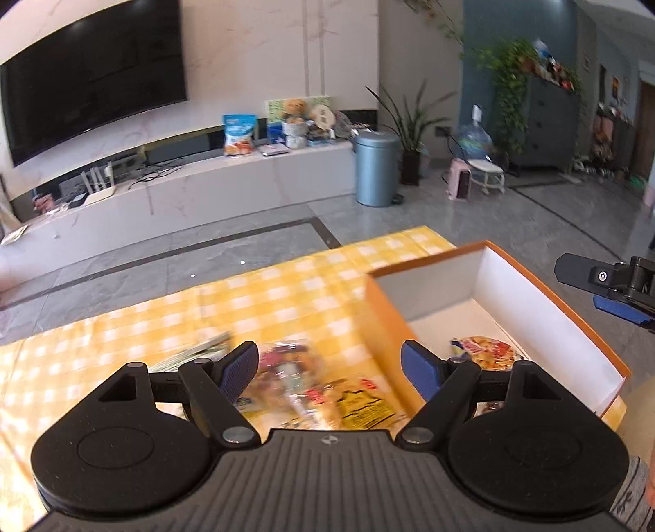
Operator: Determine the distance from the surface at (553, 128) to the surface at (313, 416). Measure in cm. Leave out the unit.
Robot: 302.7
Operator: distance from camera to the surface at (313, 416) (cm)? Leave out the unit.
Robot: 26.4
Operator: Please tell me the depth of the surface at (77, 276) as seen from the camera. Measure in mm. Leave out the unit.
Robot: 1187
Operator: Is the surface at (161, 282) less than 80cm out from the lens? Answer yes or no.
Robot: no
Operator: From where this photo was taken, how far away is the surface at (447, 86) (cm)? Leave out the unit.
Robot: 179.5
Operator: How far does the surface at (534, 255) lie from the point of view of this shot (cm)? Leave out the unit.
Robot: 123.1
